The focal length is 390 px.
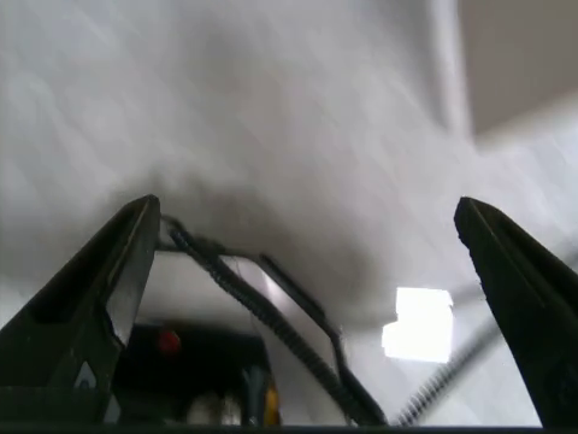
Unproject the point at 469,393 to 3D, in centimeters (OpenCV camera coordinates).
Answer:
(32.8, 32.2, 72.2)

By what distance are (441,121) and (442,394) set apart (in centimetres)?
49.5

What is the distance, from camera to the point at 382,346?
73.5 centimetres

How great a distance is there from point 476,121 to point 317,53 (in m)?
0.300

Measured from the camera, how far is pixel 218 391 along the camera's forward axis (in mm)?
664

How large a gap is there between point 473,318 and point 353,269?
23.0 centimetres

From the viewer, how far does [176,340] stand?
70.4 centimetres

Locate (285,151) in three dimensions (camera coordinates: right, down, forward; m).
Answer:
(-0.006, -0.120, 0.723)

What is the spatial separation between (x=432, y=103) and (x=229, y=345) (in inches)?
21.85

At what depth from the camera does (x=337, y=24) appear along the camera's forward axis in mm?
696

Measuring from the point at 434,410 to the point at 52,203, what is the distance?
84.8 cm

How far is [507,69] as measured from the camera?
0.664m

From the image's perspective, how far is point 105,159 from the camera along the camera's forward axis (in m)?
0.768

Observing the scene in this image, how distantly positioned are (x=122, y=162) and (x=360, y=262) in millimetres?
497

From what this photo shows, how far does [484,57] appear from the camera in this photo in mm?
669

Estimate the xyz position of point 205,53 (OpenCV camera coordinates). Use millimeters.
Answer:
(-156, -304, 729)

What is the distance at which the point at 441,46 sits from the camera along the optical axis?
0.676 m

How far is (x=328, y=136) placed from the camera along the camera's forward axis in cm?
71.3
